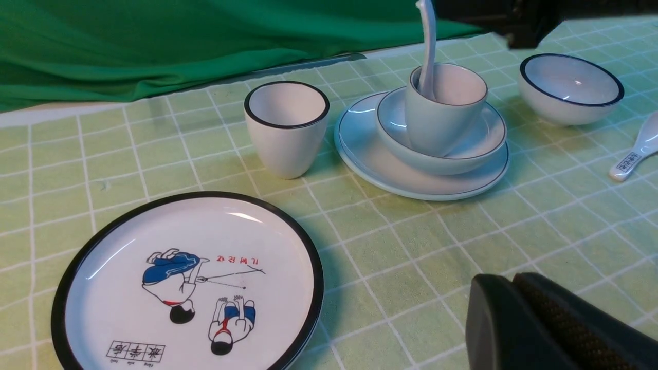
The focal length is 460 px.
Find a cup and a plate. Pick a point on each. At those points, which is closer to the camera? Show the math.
Cup: at (286, 104), depth ≈ 44.3 cm
Plate: at (190, 289), depth ≈ 35.4 cm
Comparison: 35.4 < 44.3
Closer: plate
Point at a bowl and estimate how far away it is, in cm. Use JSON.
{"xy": [572, 91], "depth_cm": 55.1}
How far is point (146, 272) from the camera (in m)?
0.361
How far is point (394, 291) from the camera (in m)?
0.370
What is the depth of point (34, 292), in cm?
35.2
